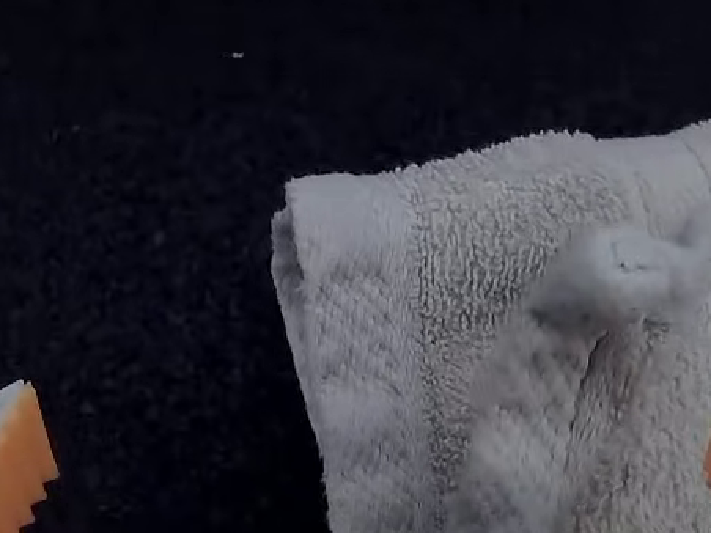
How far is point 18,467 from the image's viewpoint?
11.1cm

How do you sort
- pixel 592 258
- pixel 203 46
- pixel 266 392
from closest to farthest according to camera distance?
pixel 592 258
pixel 266 392
pixel 203 46

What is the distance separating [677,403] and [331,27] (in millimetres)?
117

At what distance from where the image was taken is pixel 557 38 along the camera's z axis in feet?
0.672

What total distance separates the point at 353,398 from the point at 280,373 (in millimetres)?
41

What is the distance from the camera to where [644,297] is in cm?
12.4

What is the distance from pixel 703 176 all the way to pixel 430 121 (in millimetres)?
63

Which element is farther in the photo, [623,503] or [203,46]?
[203,46]

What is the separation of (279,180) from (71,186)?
0.150 ft

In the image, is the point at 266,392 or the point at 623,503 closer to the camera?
the point at 623,503

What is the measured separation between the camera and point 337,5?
20.1 centimetres

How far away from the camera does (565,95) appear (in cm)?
19.8

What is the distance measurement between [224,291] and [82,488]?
0.162ft

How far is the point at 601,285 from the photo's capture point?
0.400ft

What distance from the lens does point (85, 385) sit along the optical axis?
162 millimetres

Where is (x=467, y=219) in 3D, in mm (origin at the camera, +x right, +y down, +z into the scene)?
(18, -7, 137)

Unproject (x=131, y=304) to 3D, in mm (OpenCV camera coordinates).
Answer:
(-45, 8, 169)

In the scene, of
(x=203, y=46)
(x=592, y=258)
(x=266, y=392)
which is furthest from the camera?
(x=203, y=46)

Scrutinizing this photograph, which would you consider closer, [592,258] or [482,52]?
[592,258]

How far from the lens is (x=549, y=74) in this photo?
0.200 metres

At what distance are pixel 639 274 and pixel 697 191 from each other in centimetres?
4.2

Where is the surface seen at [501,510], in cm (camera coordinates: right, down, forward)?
(2.1, 3.6, 12.3)

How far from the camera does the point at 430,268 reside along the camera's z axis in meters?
0.134
